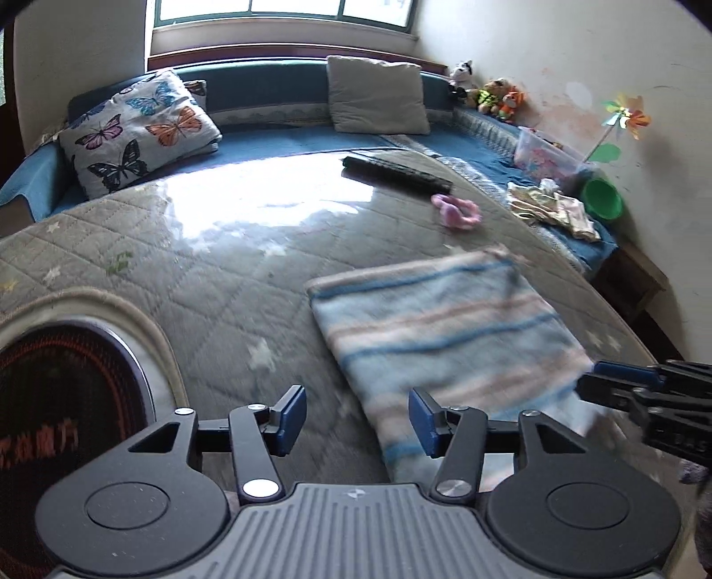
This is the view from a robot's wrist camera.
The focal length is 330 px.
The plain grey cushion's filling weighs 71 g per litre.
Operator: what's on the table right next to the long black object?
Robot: a small pink ring-like item
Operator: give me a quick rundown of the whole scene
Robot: A table with a grey quilted star-pattern cover holds a striped towel, a long black object, a small pink item and a round black cooktop-like panel. Behind it is a blue corner sofa with cushions, stuffed toys, a plastic tub, folded cloths and a green bowl-like container. A black gripper is in the foreground and part of another one shows at the right edge.
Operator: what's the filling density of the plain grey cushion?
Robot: 71 g per litre
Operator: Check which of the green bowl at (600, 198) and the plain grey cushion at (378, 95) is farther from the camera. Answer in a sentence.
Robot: Between the plain grey cushion at (378, 95) and the green bowl at (600, 198), the one that lies farther from the camera is the plain grey cushion.
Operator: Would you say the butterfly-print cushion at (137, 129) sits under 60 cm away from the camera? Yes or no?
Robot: No.
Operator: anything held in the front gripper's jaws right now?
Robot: no, jaws are open and empty
